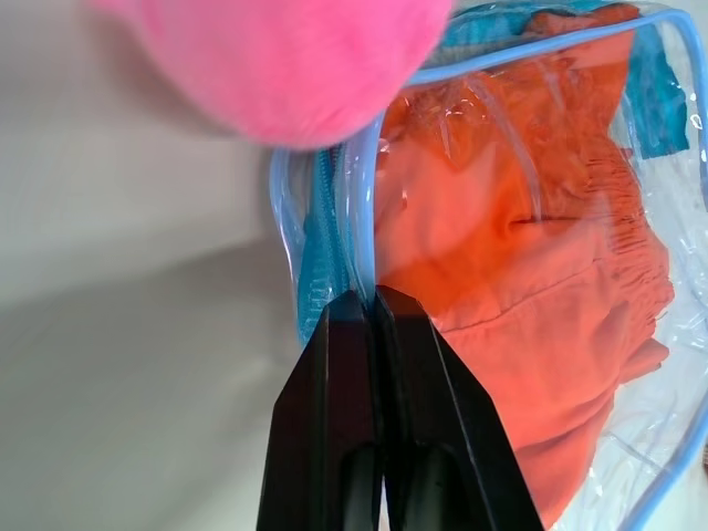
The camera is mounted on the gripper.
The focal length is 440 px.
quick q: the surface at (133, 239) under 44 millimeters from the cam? No
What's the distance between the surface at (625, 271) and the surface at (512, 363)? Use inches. 2.6 inches
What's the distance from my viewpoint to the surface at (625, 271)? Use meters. 0.154 meters
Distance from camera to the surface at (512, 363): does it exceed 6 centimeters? Yes
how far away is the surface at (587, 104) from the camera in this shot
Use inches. 6.1 inches
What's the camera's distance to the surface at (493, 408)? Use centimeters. 6.5 centimeters
